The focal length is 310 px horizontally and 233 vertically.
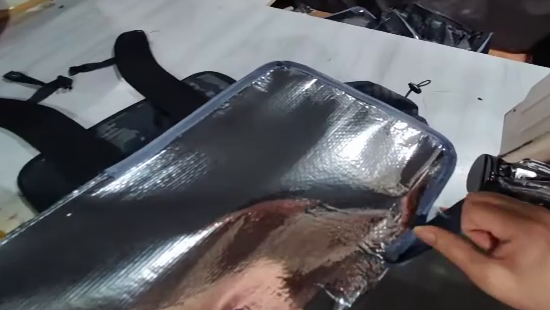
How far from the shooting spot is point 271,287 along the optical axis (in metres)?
0.31

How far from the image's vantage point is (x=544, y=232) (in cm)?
22.4

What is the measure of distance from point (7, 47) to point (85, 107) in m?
0.31

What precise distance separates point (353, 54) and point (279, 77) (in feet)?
1.16

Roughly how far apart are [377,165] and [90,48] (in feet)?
2.30

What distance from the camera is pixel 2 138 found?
1.948ft

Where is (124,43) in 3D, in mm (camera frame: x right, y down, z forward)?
(-320, -321, 689)

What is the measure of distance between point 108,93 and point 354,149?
0.52 metres

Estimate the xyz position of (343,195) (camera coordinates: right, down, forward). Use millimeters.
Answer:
(65, 46, 292)

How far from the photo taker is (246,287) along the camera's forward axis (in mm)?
309

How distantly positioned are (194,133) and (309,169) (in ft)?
0.41

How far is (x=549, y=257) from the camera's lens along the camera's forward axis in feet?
0.72

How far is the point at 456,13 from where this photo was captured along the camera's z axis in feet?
3.77

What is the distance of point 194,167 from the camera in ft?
1.03

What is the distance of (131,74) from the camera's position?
25.44 inches

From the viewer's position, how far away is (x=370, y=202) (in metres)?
0.29

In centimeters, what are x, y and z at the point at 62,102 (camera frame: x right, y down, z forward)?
(-37.4, -13.6, 63.6)
